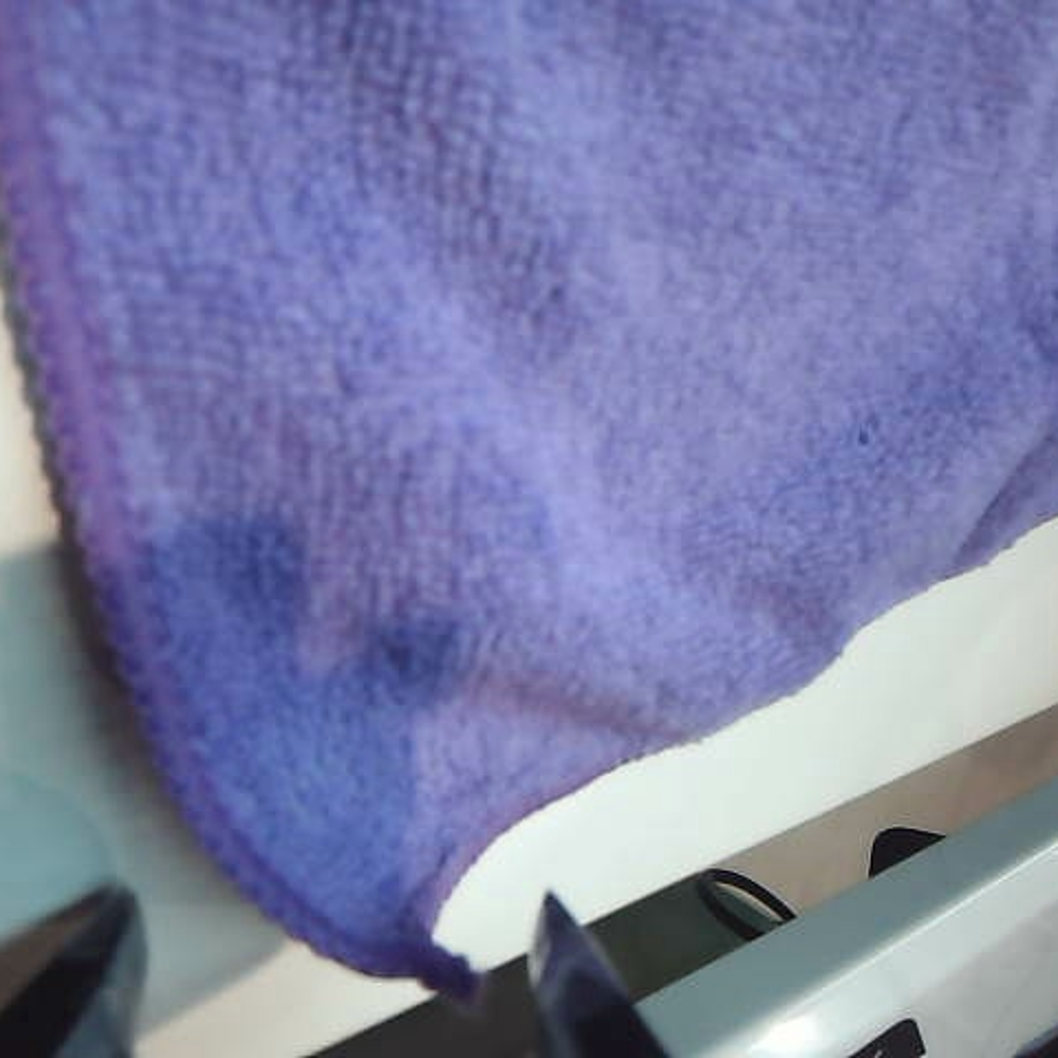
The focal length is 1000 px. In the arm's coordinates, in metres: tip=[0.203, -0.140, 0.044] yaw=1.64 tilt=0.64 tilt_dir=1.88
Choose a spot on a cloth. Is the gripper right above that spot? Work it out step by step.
Cloth: at (521, 369)
Going straight down, the gripper lands at: (258, 837)
Gap right in the picture ≈ 0.034 m
Gap up in the picture ≈ 0.047 m
Picture right, in the arm's axes = (cos(yaw), sin(yaw)) = (cos(1.64), sin(1.64)) = (-0.069, 0.998)
Picture up, in the arm's axes = (-sin(yaw), cos(yaw)) = (-0.998, -0.069)
Move = gap right · picture right + gap up · picture up = 0.034 · (-0.069, 0.998) + 0.047 · (-0.998, -0.069) = (-0.049, 0.031) m
Target = tip + move = (0.203, -0.140) + (-0.049, 0.031) = (0.154, -0.109) m
Length of the move = √((-0.049)² + 0.031²) = 0.058 m
Lined up (within 0.02 m)? 0.058 ≥ 0.02, so no
